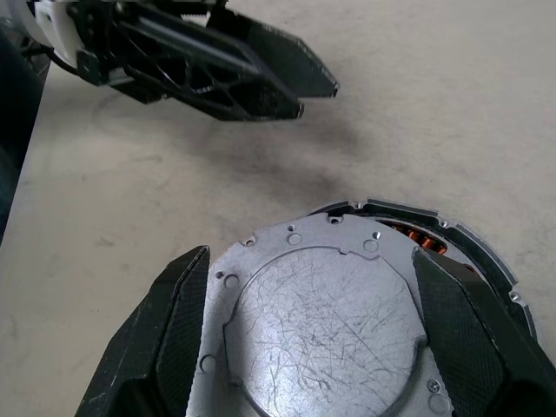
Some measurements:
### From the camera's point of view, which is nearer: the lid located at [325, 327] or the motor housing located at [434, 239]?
the lid

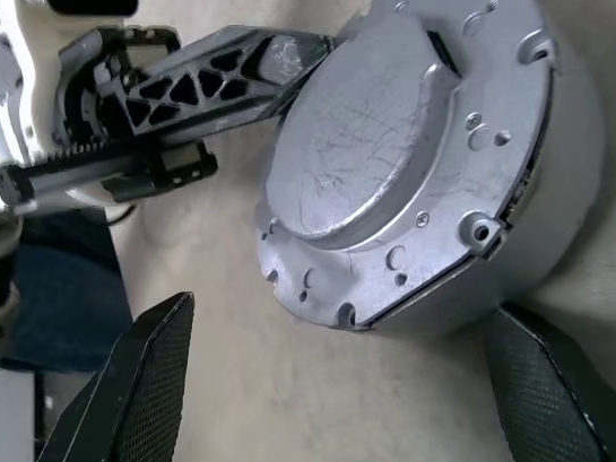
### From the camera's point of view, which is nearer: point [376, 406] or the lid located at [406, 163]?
the lid located at [406, 163]

